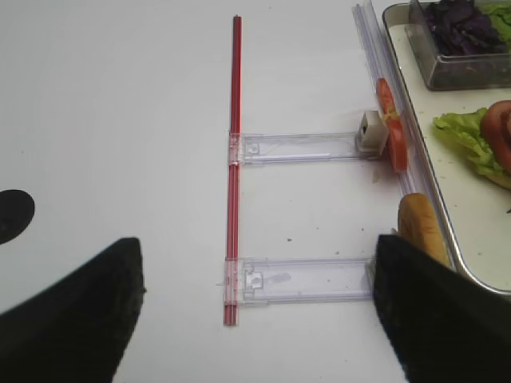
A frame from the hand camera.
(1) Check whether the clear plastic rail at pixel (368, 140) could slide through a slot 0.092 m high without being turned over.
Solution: Yes.
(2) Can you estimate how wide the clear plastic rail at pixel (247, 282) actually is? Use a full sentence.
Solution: A gripper closing on the clear plastic rail at pixel (247, 282) needs an opening of about 0.036 m.
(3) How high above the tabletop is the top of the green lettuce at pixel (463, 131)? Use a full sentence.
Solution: Measured up from the tabletop, the highest point of the green lettuce at pixel (463, 131) is at 0.028 m.
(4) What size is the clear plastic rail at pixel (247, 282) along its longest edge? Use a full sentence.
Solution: In real life, the clear plastic rail at pixel (247, 282) is about 0.120 m long.
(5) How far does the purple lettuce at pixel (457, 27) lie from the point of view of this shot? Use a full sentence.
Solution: Measured from the camera, the purple lettuce at pixel (457, 27) is 0.467 m away.
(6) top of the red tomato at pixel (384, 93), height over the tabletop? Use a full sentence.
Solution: The top of the red tomato at pixel (384, 93) is 0.059 m above the tabletop.
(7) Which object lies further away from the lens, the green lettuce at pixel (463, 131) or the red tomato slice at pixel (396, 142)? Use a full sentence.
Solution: Of the two, the green lettuce at pixel (463, 131) and the red tomato slice at pixel (396, 142), the farther is the green lettuce.
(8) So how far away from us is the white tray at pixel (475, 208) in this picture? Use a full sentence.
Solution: The white tray at pixel (475, 208) sits 0.359 m from the camera.
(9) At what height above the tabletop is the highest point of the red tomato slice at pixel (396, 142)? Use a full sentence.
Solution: The top of the red tomato slice at pixel (396, 142) is 0.061 m above the tabletop.
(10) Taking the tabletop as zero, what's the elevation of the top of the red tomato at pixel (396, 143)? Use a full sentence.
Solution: Measured up from the tabletop, the highest point of the red tomato at pixel (396, 143) is at 0.060 m.
